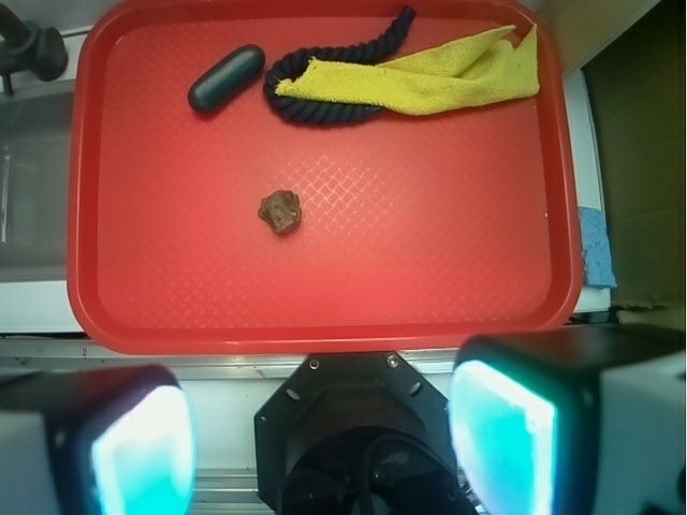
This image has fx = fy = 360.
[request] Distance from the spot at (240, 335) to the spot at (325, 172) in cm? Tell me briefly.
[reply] Just about 14.7 cm.
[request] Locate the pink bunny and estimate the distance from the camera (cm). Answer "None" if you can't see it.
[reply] None
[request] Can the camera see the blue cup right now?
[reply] No.
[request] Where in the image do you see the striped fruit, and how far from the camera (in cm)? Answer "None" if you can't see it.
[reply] None
